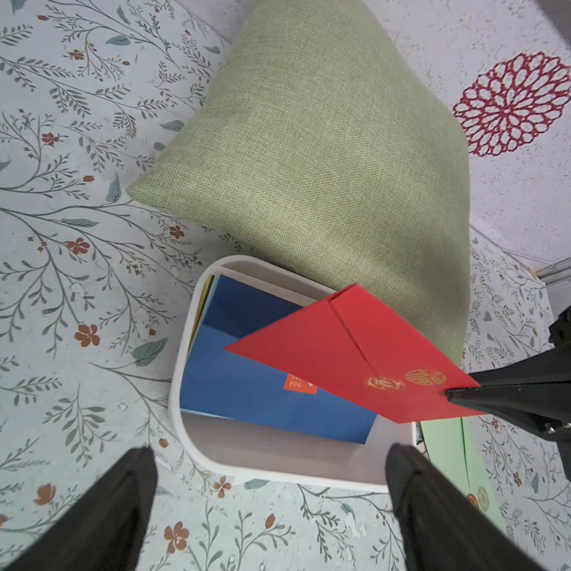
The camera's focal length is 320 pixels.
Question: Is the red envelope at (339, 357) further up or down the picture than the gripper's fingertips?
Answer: Up.

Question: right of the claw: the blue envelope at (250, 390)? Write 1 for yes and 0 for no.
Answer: 0

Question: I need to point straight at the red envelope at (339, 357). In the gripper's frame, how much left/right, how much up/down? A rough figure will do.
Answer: Right: 0.04 meters; down: 0.04 meters.

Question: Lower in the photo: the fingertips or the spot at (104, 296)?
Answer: The fingertips.

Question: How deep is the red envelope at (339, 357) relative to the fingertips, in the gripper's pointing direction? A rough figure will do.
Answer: Around 0.09 meters.

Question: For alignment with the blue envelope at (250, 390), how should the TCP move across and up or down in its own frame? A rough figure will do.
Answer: Left: 0.03 meters; down: 0.11 meters.

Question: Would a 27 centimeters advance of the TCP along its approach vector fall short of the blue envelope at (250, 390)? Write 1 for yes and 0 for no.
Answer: 0

